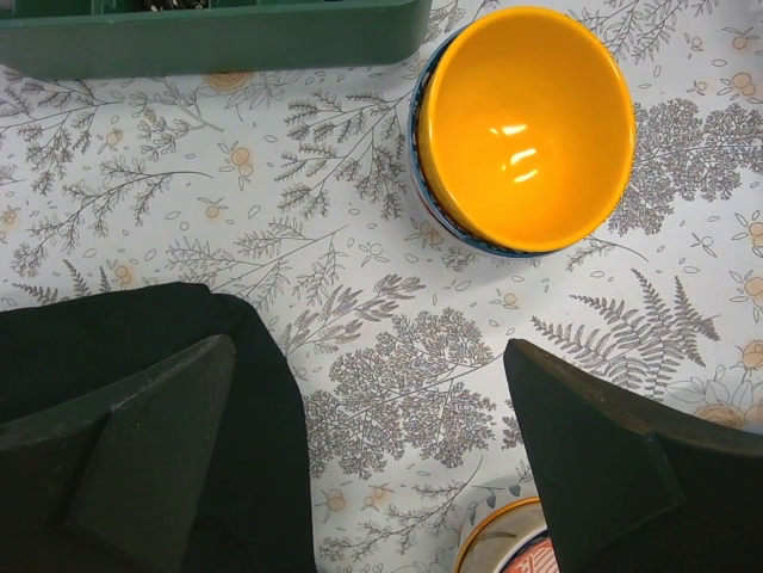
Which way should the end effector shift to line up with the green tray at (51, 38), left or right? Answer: Left.
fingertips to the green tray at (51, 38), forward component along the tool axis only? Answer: About 7.6 inches.
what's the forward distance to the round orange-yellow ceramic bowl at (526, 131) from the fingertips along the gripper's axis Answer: About 5.6 inches.
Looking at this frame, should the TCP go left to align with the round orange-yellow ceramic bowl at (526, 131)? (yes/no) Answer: No.
